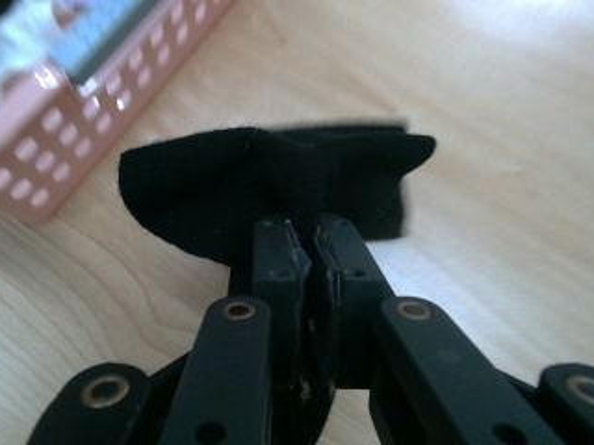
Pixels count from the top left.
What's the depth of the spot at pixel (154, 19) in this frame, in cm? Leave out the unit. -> 14.8
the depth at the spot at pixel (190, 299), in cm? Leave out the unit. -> 19.6
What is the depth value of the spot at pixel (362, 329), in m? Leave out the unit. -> 0.079
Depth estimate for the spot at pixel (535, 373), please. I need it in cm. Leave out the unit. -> 20.3
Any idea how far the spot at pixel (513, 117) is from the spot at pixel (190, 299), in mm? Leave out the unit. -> 196
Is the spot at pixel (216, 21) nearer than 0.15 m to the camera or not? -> no
